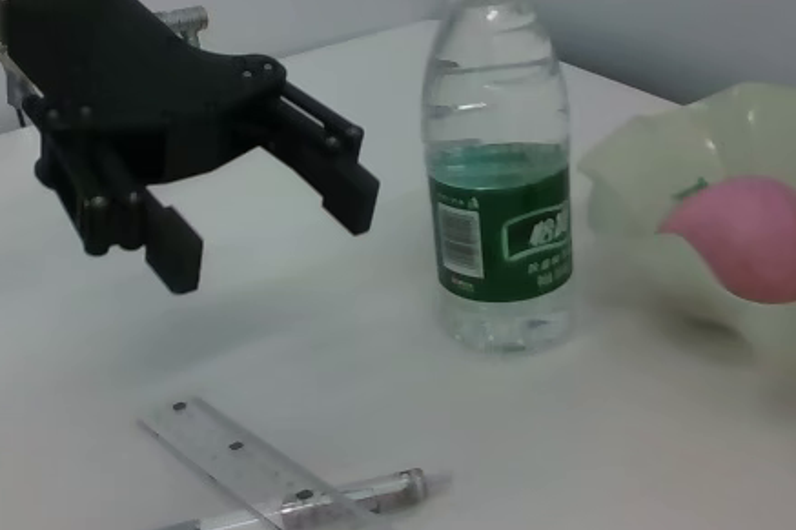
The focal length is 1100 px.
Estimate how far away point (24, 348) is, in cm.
54.4
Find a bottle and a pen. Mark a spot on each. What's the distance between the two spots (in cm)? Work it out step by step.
Bottle: at (496, 90), depth ≈ 42.9 cm
Pen: at (398, 490), depth ≈ 39.7 cm
Gap across the image ≈ 15.4 cm
Depth gap = 42.9 − 39.7 = 3.2 cm
Straight-line distance = √(gap across the image² + depth gap²) = √(15.4² + 3.2²) = 15.7 cm
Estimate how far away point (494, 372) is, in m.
0.467
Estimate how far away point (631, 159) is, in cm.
52.2
